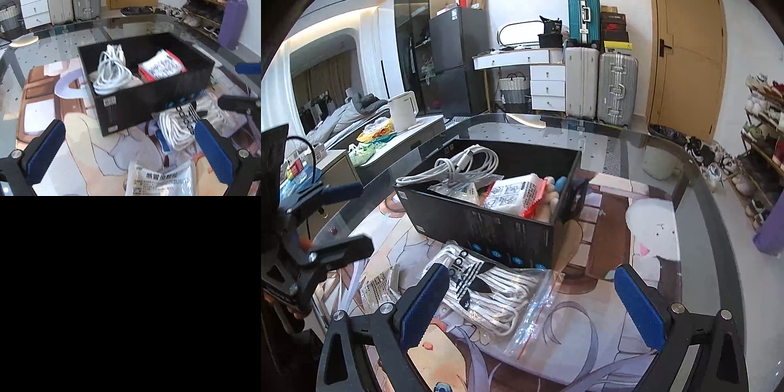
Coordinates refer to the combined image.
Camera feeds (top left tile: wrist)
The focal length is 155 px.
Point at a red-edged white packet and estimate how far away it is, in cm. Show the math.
Location: (162, 65)
Endpoints: (138, 72), (179, 58)
Size in pixels = √((179 - 138)² + (72 - 58)²) = 43 px
True size ≈ 6.8 cm
Depth = focal length · true size / size in pixels = 155 · 6.8 / 43 = 24.5 cm
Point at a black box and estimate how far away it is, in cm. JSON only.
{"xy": [144, 99], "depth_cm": 17.8}
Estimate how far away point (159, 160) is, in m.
0.165
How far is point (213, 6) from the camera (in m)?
1.466
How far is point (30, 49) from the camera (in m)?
0.401
